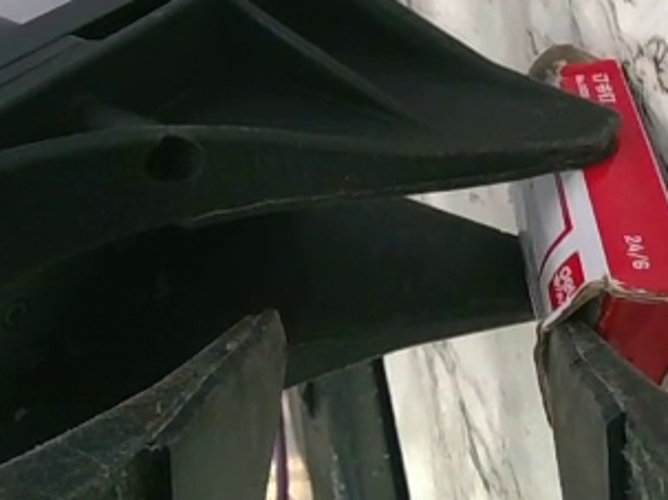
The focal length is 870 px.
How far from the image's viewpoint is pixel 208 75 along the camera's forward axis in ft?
0.553

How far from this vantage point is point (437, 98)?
164 millimetres

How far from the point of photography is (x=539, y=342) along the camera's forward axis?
15.5cm

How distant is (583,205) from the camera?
0.150 m

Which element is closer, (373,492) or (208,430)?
(208,430)

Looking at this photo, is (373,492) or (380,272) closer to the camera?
(380,272)

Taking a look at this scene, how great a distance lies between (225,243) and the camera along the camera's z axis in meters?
0.198

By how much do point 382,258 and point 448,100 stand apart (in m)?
0.042

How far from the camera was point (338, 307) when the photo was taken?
181 millimetres

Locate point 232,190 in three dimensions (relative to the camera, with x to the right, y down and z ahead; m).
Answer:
(-0.017, -0.010, 0.148)

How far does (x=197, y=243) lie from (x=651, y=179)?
98 millimetres

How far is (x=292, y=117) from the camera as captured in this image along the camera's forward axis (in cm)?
16.0

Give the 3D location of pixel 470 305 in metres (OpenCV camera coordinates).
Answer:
(0.029, 0.011, 0.178)

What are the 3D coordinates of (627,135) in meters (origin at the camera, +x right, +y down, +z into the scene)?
(0.056, -0.022, 0.160)

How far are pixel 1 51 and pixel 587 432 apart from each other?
11.8 cm

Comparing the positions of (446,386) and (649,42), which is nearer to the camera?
(649,42)

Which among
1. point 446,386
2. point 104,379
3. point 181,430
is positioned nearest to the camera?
point 181,430

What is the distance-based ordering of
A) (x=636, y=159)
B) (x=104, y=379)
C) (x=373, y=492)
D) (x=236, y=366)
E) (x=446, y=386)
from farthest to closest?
(x=373, y=492)
(x=446, y=386)
(x=104, y=379)
(x=636, y=159)
(x=236, y=366)

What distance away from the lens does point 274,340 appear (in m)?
0.147

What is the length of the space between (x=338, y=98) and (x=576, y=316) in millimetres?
60

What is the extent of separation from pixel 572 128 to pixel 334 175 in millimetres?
45

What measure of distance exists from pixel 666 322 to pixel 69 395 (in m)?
0.112

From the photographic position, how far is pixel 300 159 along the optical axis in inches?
5.82
